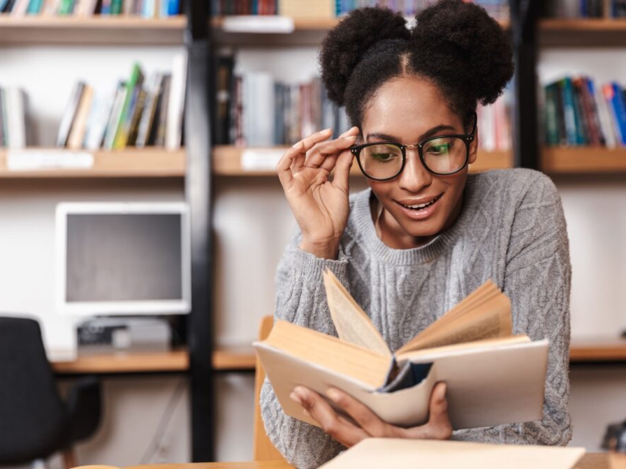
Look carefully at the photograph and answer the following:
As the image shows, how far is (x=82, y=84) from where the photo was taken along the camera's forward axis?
97.9 inches

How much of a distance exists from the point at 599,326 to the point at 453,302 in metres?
1.79

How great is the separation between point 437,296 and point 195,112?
1.39 meters

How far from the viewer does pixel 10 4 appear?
8.04 feet

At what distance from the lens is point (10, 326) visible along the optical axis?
2.07m

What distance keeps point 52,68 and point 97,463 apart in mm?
1458

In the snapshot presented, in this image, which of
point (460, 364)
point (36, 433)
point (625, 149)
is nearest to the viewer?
point (460, 364)

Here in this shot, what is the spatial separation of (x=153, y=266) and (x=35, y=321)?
1.69 feet

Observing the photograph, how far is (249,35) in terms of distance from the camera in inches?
105

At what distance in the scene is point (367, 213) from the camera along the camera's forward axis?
54.5 inches

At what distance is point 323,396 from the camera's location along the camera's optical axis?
31.4 inches

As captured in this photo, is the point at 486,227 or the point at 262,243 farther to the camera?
the point at 262,243

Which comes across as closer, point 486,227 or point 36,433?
point 486,227

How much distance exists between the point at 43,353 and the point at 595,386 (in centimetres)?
200

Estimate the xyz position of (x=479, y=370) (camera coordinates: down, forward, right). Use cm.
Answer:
(13, 72, 16)

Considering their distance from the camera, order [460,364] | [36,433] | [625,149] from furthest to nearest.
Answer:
[625,149] > [36,433] > [460,364]

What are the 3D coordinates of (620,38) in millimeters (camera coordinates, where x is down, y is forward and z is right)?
(-728, 2734, 1139)

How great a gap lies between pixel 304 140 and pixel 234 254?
1672mm

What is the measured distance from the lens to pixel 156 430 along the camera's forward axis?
2.77 metres

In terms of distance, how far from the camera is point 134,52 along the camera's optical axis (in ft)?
8.98

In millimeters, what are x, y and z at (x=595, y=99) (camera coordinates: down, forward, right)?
(-472, 2582, 988)

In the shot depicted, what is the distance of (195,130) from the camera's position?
2440 mm

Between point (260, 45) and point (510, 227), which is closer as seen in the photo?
point (510, 227)
